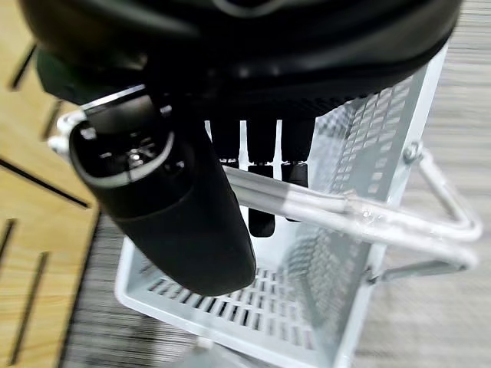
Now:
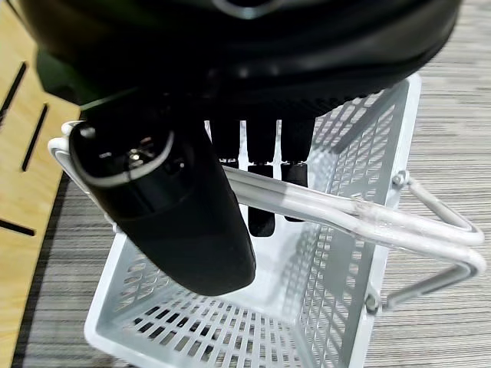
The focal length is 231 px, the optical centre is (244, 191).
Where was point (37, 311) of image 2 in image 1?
[86, 281]
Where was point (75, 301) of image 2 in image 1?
hidden
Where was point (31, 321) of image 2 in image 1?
[80, 290]
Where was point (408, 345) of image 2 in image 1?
[458, 346]
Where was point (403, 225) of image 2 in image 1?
moved
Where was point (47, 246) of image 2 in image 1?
[97, 221]
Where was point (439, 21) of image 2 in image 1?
on the gripper
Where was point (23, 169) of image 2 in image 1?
hidden
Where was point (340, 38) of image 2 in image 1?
on the gripper
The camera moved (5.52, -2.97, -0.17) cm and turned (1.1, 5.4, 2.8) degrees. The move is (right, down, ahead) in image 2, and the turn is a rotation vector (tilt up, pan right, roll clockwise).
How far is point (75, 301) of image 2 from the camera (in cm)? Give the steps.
In image 1: hidden, so can't triangulate
Depth by eye ≈ 57.8 cm
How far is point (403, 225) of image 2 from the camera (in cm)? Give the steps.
In image 1: it moved, so can't triangulate
Depth by eye ≈ 10.0 cm
